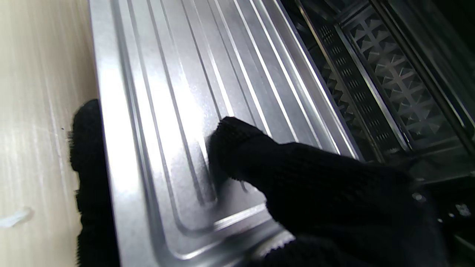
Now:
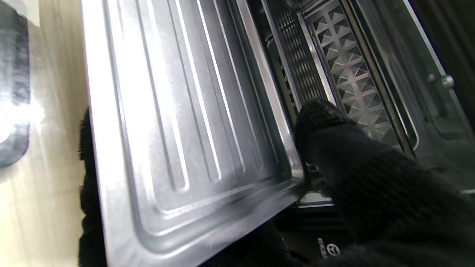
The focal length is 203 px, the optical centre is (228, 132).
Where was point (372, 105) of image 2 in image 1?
[422, 100]
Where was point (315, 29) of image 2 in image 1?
[353, 36]
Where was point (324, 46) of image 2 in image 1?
[365, 51]
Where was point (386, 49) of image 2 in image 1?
[429, 47]
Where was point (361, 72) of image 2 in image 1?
[406, 71]
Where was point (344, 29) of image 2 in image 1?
[383, 34]
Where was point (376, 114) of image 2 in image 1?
[427, 108]
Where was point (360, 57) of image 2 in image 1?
[403, 57]
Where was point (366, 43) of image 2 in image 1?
[408, 44]
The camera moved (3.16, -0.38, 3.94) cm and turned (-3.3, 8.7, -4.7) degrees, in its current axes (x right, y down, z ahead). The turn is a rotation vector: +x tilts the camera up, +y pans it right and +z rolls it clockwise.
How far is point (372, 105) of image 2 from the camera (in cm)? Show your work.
In image 1: (422, 100)
Lens distortion: small
Without the rotation = (422, 100) rotated by (3.3, -8.7, 4.7) degrees = (373, 106)
Shift in x = 373 − 372 = 1 px, too small to triangulate
Depth ≈ 23.7 cm
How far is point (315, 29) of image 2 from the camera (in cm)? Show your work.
In image 1: (353, 36)
Lens distortion: small
Without the rotation = (353, 36) rotated by (3.3, -8.7, 4.7) degrees = (324, 39)
Shift in y = 39 − 29 = 10 px
Pixels from centre = 39 − 132 = -93 px
Depth = (focal length × move down − pixels from centre × move ahead) / shift = (203 × (-0.38) − (-93) × 3.94) / 10 = (-77.14 − (-366.42)) / 10 = 289.28 / 10 = 28.9 cm
